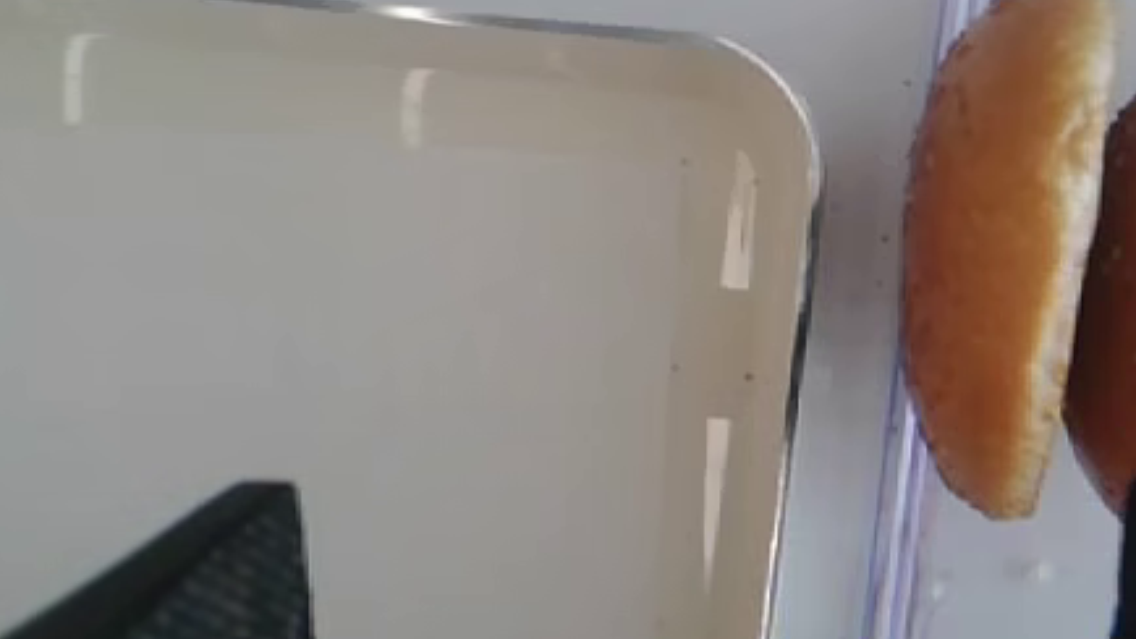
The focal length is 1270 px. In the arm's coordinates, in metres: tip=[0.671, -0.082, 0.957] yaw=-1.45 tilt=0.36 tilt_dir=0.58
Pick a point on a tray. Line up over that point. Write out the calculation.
Tray: at (464, 276)
Where the gripper would land: (824, 373)
Gap right in the picture: about -0.082 m
Gap up in the picture: about 0.021 m
Picture right, in the arm's axes = (cos(yaw), sin(yaw)) = (cos(-1.45), sin(-1.45)) = (0.121, -0.993)
Picture up, in the arm's axes = (-sin(yaw), cos(yaw)) = (0.993, 0.121)
Move = gap right * picture right + gap up * picture up = -0.082 * (0.121, -0.993) + 0.021 * (0.993, 0.121) = (0.011, 0.084) m
New position = tip + move = (0.671, -0.082) + (0.011, 0.084) = (0.682, 0.002) m
Length of the move = sqrt(0.011^2 + 0.084^2) = 0.085 m
Lined up before moving (within 0.02 m)? 0.085 >= 0.02, so no
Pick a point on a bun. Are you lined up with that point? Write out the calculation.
Bun: at (1006, 171)
Where the gripper would land: (824, 373)
Gap right in the picture: about 0.031 m
Gap up in the picture: about 0.041 m
Picture right, in the arm's axes = (cos(yaw), sin(yaw)) = (cos(-1.45), sin(-1.45)) = (0.121, -0.993)
Picture up, in the arm's axes = (-sin(yaw), cos(yaw)) = (0.993, 0.121)
Move = gap right * picture right + gap up * picture up = 0.031 * (0.121, -0.993) + 0.041 * (0.993, 0.121) = (0.044, -0.026) m
New position = tip + move = (0.671, -0.082) + (0.044, -0.026) = (0.715, -0.108) m
Length of the move = sqrt(0.044^2 + (-0.026)^2) = 0.051 m
Lined up (within 0.02 m)? 0.051 >= 0.02, so no
